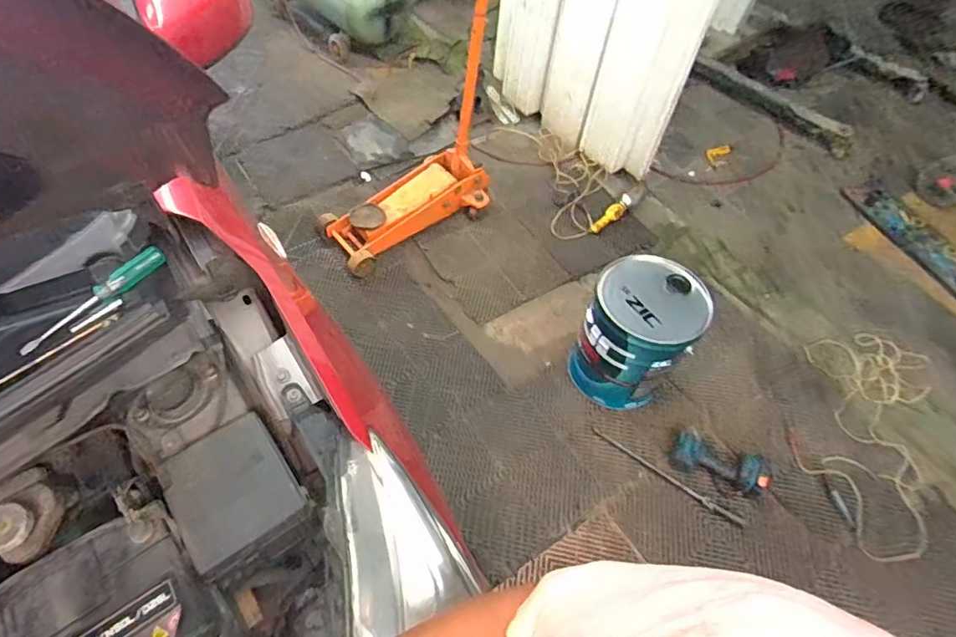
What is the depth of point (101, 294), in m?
0.640
